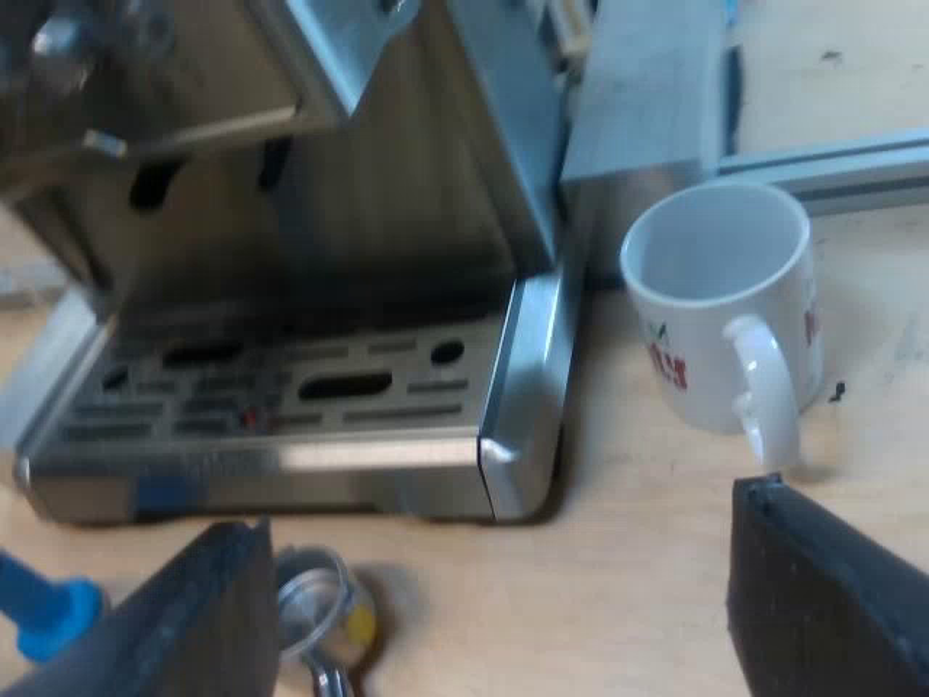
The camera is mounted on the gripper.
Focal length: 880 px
If a vertical line swept across the image from right to left, which would it hit last: the blue tamper or the mug? the blue tamper
Which of the mug or the blue tamper sits with a smaller gap to the image's lower border? the blue tamper
Moving rightward in the image from the blue tamper, is the gripper heading away from or toward the mug? toward
